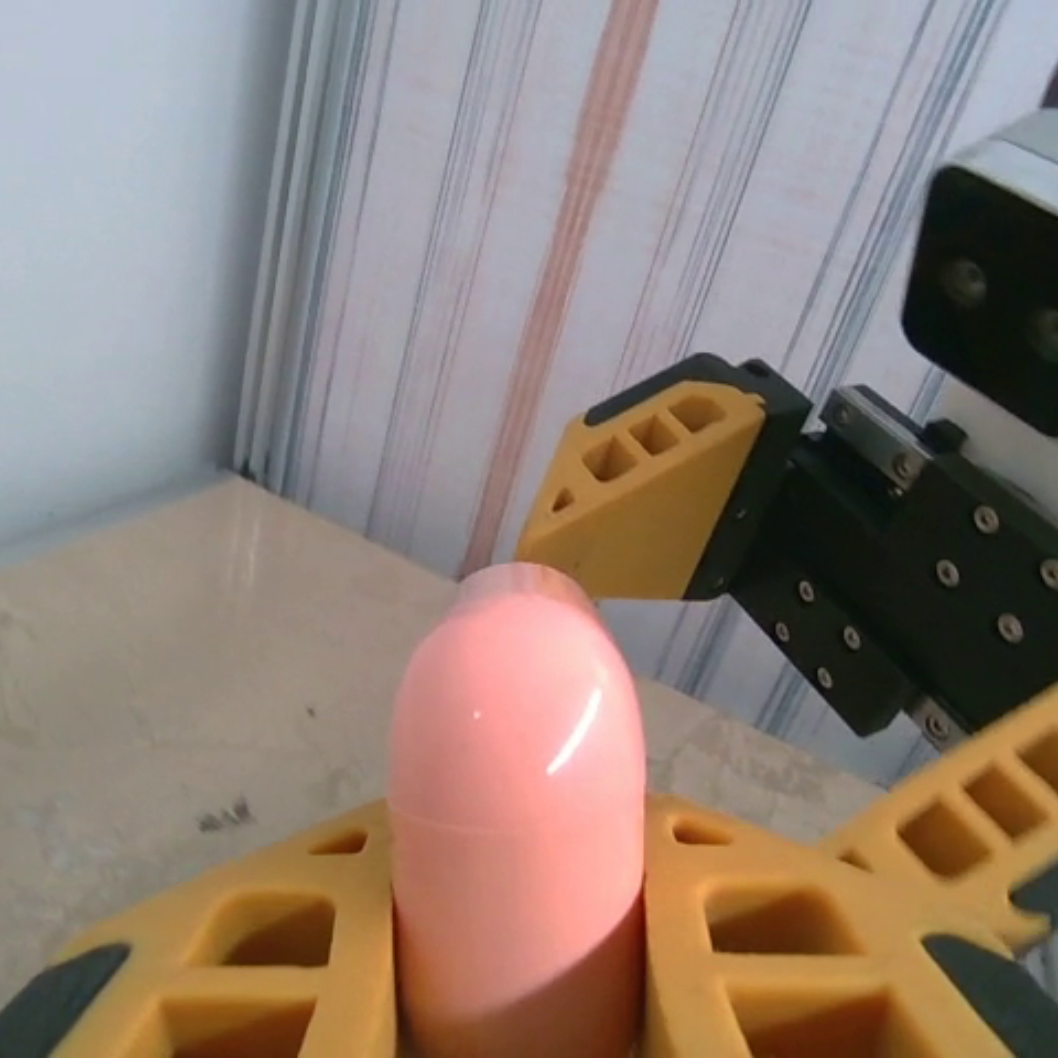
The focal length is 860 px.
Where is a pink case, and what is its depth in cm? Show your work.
Location: (514, 799)
Opposite edges: (391, 811), (642, 811)
Size in pixels = 642 - 391 = 251 px
True size ~ 1.9 cm
Distance = focal length * true size / size in pixels = 860 * 1.9 / 251 = 6.5 cm
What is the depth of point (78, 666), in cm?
53.5
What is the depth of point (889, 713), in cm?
19.8
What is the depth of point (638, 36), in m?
0.625
